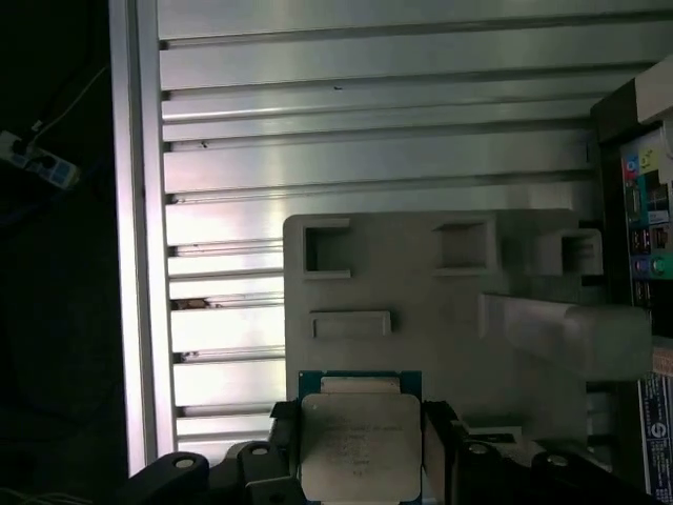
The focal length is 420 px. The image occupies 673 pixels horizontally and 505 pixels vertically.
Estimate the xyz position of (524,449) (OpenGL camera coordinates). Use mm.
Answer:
(135, -137, -295)

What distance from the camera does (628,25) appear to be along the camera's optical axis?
0.31 m

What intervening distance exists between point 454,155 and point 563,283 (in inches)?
4.87

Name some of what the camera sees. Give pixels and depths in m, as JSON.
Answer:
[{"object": "holder", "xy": [421, 317], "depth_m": 0.302}, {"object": "cpu", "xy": [360, 443], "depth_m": 0.142}, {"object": "ribbed aluminium table", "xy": [368, 147], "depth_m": 0.313}]

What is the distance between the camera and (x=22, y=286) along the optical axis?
1.11m

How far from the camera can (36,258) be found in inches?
44.02

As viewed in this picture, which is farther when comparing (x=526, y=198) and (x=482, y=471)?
(x=526, y=198)

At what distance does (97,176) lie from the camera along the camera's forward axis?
1136 millimetres

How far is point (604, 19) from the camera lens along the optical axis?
31.4 centimetres

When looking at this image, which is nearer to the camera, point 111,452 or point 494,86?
point 494,86

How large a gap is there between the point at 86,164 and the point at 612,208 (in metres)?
1.25

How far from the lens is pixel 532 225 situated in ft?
1.00

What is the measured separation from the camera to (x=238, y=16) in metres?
0.32

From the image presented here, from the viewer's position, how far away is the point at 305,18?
316 mm

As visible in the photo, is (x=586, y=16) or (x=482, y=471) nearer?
(x=482, y=471)

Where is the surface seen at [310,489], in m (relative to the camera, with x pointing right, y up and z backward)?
(-0.009, -0.080, -0.142)

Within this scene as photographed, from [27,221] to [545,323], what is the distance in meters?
1.31

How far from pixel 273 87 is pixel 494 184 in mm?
183
